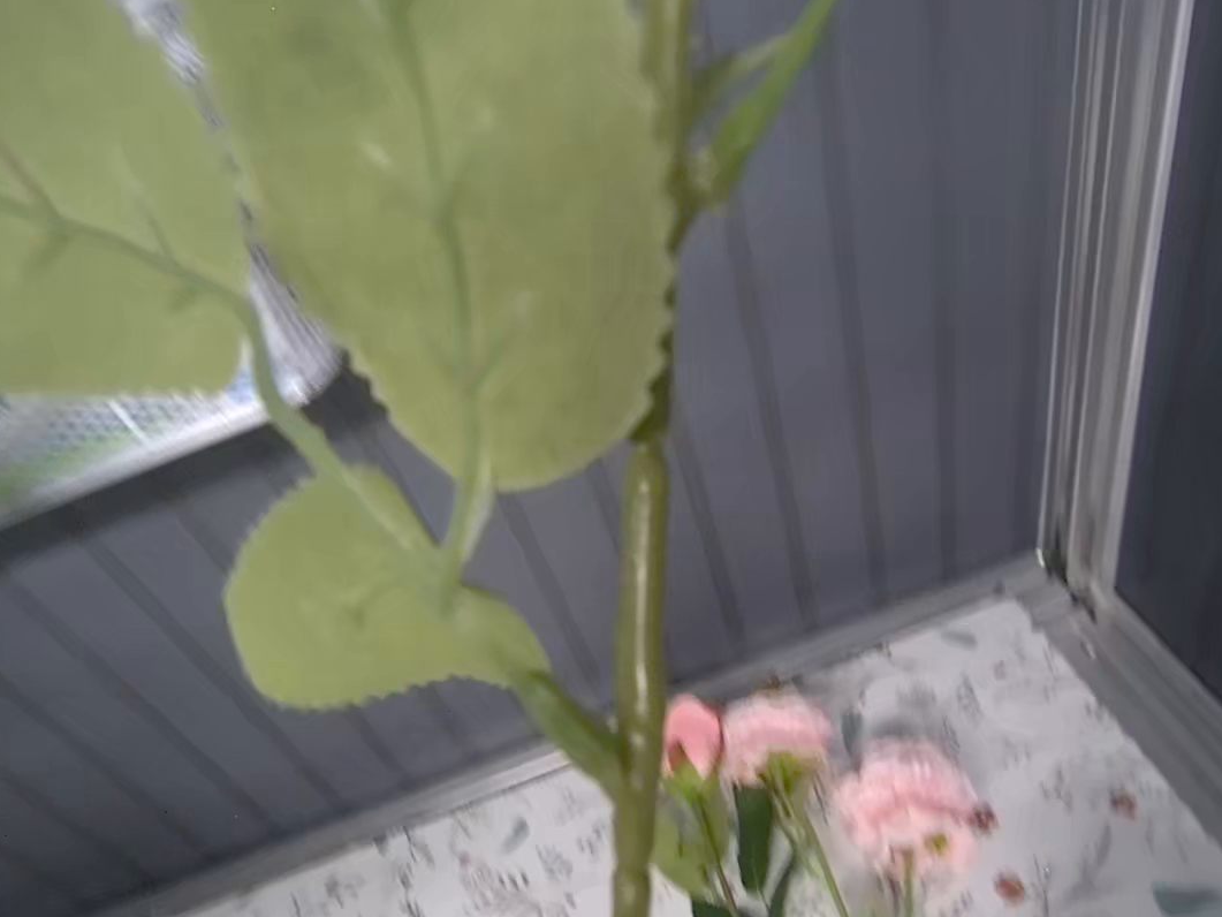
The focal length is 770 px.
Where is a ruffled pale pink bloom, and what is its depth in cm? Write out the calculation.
Location: (908, 804)
Endpoints: (865, 859), (957, 767)
Span in pixels = √((957 - 865)² + (859 - 767)²) = 130 px
Physical span ≈ 7.7 cm
Depth = focal length · physical span / span in pixels = 770 · 7.7 / 130 = 45.6 cm
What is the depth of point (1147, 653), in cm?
50.3
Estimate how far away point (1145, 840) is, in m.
0.424
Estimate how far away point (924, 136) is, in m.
0.391
